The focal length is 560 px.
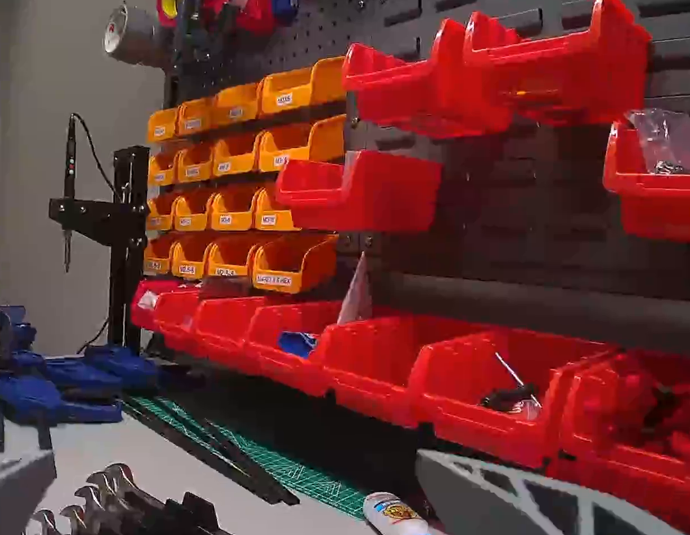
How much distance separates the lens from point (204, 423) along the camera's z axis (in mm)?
626

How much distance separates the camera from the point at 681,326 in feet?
1.58

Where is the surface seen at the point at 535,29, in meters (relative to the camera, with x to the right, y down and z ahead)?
(0.194, -0.239, 0.570)

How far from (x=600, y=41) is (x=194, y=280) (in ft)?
2.06

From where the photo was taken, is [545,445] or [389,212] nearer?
[545,445]

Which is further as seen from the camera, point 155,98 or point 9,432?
point 155,98

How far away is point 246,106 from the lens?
754mm

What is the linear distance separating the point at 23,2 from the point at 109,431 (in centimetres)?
197.1

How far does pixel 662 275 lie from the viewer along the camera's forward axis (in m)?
0.49

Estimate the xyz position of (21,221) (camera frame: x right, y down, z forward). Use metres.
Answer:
(-1.162, -0.184, 1.836)

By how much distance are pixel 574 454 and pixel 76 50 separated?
167.9cm

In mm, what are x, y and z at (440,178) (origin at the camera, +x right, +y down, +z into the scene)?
(109, -100, 638)

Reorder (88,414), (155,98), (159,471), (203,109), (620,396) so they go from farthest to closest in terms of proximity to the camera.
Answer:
(155,98), (203,109), (88,414), (159,471), (620,396)

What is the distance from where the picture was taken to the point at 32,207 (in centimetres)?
175.5

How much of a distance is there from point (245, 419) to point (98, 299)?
92.1 cm

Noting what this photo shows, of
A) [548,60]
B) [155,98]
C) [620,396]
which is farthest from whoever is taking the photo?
[155,98]

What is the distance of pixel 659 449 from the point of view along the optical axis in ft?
1.13

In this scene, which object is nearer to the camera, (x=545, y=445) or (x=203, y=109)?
(x=545, y=445)

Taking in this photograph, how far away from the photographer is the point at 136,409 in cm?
64.8

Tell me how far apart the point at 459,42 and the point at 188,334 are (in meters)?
0.42

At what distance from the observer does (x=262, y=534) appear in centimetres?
40.3

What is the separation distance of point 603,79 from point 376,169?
0.682 feet

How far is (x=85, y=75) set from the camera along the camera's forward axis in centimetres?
147.9
